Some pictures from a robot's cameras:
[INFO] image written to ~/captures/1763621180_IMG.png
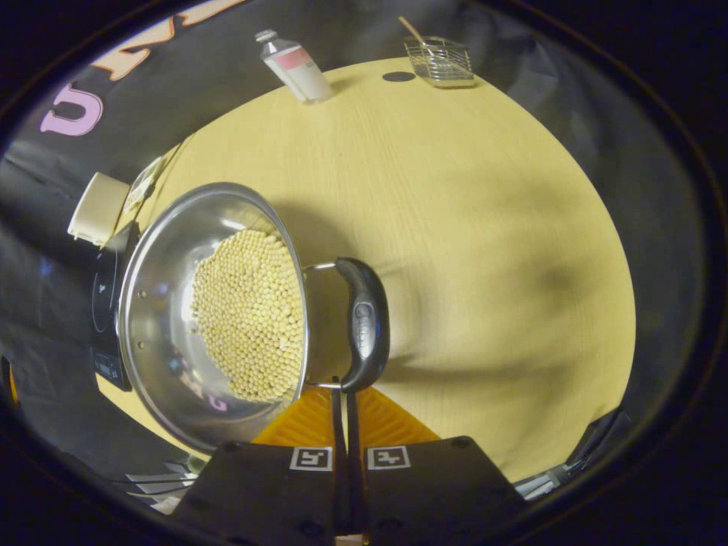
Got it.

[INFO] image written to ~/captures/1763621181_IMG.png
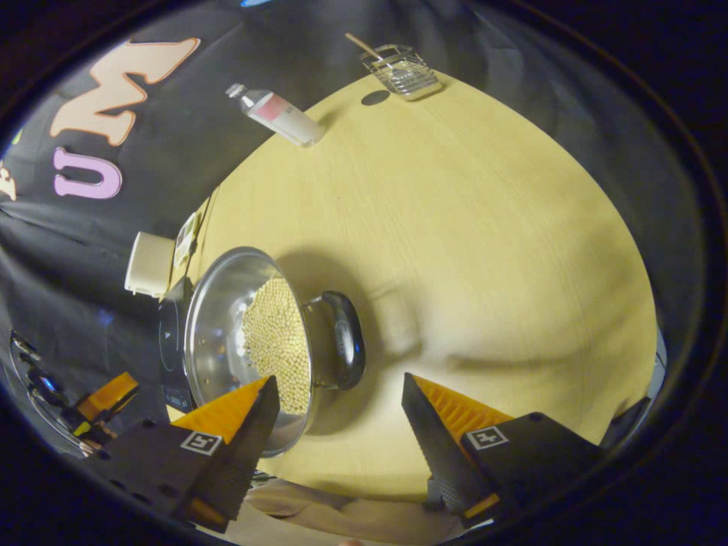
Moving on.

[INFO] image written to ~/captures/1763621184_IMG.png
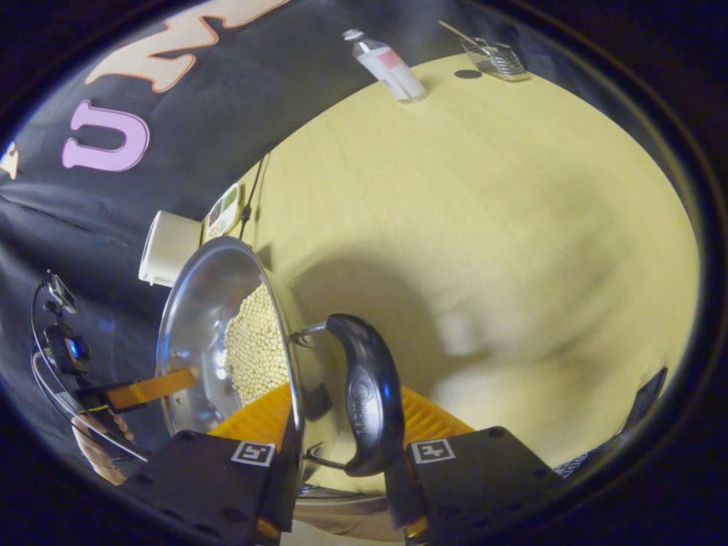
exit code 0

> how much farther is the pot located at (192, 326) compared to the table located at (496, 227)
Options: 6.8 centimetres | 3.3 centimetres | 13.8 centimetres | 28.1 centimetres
6.8 centimetres
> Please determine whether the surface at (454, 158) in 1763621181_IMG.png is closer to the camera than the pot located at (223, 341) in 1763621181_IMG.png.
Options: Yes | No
Yes
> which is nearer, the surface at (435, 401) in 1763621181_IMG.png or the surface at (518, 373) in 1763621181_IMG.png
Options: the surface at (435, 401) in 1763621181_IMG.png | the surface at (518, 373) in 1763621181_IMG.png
the surface at (435, 401) in 1763621181_IMG.png
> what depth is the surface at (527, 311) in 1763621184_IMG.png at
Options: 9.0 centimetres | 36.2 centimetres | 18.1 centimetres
18.1 centimetres
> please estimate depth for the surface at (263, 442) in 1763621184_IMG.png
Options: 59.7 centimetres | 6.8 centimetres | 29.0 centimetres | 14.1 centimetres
6.8 centimetres
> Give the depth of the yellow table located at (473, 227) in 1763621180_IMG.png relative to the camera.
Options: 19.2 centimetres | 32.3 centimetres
19.2 centimetres
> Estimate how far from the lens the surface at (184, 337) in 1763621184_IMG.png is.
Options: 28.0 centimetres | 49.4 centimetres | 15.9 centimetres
28.0 centimetres
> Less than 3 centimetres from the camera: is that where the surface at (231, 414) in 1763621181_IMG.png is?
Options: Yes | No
No
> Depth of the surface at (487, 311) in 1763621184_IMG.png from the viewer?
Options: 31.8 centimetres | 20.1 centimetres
20.1 centimetres
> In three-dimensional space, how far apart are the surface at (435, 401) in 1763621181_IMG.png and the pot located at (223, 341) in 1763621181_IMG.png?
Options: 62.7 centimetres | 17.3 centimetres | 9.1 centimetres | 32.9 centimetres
32.9 centimetres
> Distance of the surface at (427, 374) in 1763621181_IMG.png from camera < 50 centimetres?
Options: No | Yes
Yes
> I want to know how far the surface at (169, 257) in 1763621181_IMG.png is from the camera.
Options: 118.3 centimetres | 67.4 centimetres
67.4 centimetres
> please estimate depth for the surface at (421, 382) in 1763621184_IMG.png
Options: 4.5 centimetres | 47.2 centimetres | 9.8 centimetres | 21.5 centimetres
21.5 centimetres
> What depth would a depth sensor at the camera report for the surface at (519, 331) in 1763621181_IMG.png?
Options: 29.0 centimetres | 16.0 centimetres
16.0 centimetres
